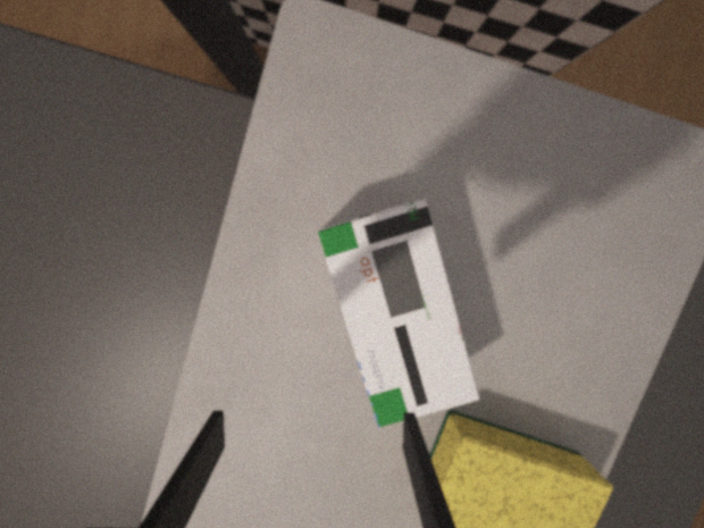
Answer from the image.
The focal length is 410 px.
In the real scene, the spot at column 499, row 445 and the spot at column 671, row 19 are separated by 136.8 cm, point to point.
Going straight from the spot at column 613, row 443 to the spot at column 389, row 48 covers 30.6 cm.
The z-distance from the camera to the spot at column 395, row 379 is 23.0 cm.
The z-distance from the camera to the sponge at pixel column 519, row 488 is 25.3 cm.
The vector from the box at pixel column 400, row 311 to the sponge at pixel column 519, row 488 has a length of 13.8 cm.
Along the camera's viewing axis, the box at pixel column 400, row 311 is 22.5 cm out.
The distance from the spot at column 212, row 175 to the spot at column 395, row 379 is 17.0 cm.
